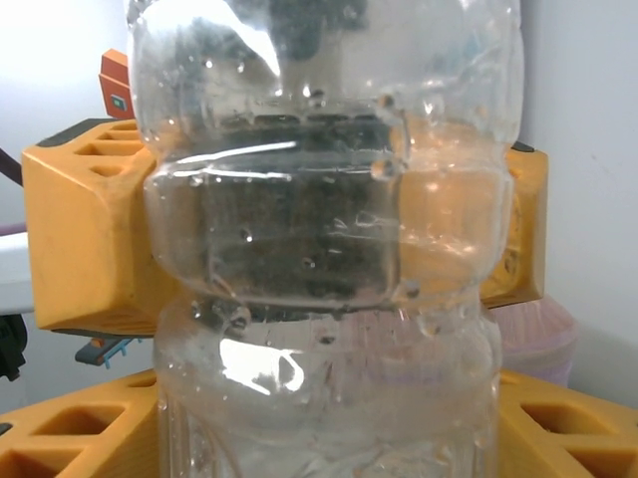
**Relative to the camera, is the spot at (163,246) nearer than the spot at (585,335)?**
yes

**Does the spot at (162,226) lie farther from the camera than the spot at (125,74)?**
no

**Looking at this photo, what's the depth of the spot at (222,341)?**
2.4 inches

**What is the depth value of the spot at (45,231)?**
2.4 inches

**What depth does the camera see the spot at (78,130) at?**
3.2 inches

**how far between the spot at (45,231) and the spot at (78,130)**
1.2 inches

**Find the distance between the spot at (222,341) and the spot at (585,335).**
33.6 inches

